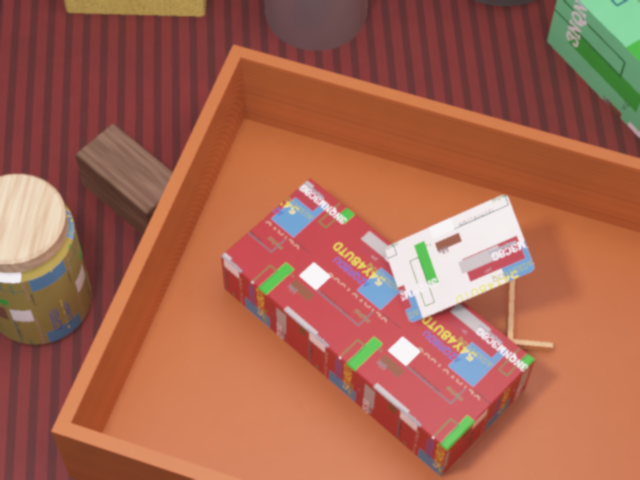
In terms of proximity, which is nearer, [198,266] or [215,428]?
[215,428]

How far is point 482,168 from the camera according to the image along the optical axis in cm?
97.0

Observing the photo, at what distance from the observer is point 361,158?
1001mm

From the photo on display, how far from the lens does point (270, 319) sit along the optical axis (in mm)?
918

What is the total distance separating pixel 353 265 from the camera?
0.904 metres

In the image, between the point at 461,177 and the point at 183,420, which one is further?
the point at 461,177

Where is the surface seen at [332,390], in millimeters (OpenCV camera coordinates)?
(8, 97, 909)

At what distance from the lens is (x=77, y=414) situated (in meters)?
0.827

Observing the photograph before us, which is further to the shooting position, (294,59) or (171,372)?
(294,59)

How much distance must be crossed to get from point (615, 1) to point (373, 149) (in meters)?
0.200

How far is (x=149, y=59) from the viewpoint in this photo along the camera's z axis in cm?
104.7

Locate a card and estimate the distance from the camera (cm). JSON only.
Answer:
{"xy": [459, 258], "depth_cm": 88.1}

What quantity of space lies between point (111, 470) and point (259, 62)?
0.964ft

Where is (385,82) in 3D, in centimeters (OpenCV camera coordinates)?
(4.8, -11.6, 103.9)

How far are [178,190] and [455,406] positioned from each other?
0.223 m

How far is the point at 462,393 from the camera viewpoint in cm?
86.0

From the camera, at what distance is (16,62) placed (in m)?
1.044

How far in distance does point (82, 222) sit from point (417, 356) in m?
0.261

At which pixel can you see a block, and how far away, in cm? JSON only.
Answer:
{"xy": [123, 176], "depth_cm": 94.7}
